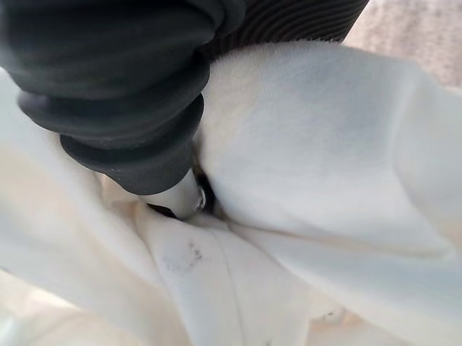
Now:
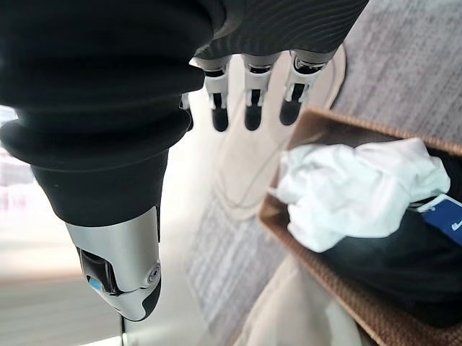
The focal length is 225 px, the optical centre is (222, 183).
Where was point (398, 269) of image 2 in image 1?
out of view
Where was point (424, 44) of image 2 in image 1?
[440, 33]
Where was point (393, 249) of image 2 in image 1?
out of view
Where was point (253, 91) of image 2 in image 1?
moved
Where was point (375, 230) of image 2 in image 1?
out of view
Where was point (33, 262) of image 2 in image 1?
out of view
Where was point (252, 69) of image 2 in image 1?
moved
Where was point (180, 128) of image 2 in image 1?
on the gripper
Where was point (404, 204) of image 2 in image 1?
out of view
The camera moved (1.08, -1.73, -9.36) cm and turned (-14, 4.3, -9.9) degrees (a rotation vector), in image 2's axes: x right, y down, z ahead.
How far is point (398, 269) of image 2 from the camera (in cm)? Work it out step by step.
In image 1: out of view, so can't triangulate
Depth by eye ≈ 31.7 cm
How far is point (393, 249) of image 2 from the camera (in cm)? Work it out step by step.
In image 1: out of view, so can't triangulate
Depth by eye ≈ 32.3 cm
